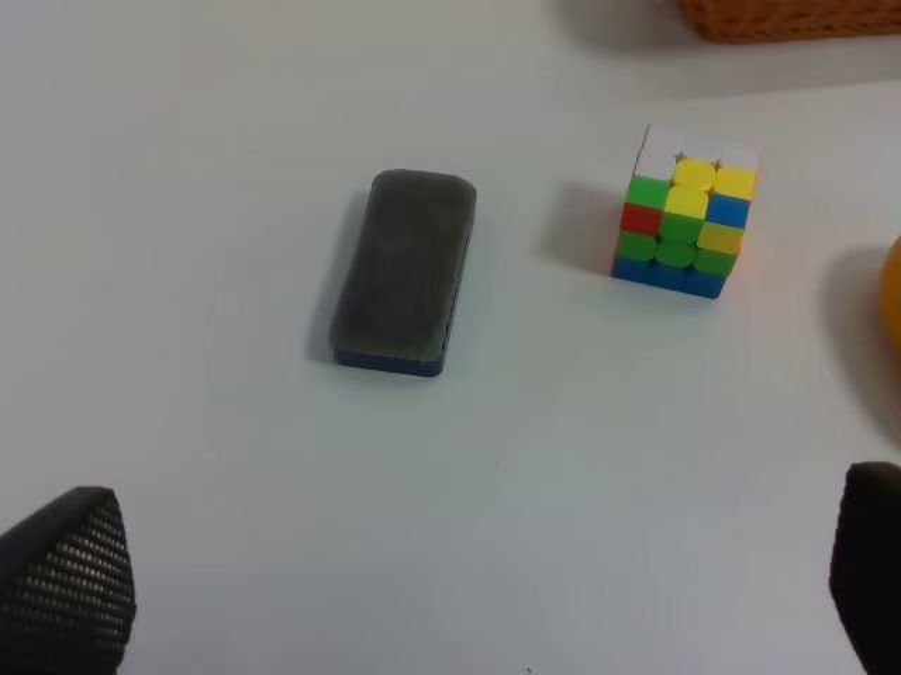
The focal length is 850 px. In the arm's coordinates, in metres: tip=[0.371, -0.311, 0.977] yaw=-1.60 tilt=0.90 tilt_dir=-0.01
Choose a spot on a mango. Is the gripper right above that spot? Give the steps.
Mango: pixel (894, 288)
Spot straight below the gripper: below the picture
Gap right in the picture ≈ 0.148 m
Gap up in the picture ≈ 0.129 m
Picture right, in the arm's axes = (cos(yaw), sin(yaw)) = (cos(-1.60), sin(-1.60)) = (-0.029, -1.000)
Picture up, in the arm's axes = (-sin(yaw), cos(yaw)) = (1.000, -0.029)
Move = gap right × picture right + gap up × picture up = 0.148 × (-0.029, -1.000) + 0.129 × (1.000, -0.029) = (0.125, -0.152) m
Goal = tip + move = (0.371, -0.311) + (0.125, -0.152) = (0.496, -0.463) m
Length of the move = √(0.125² + (-0.152)²) = 0.197 m
Lined up (within 0.02 m)? 0.197 ≥ 0.02, so no
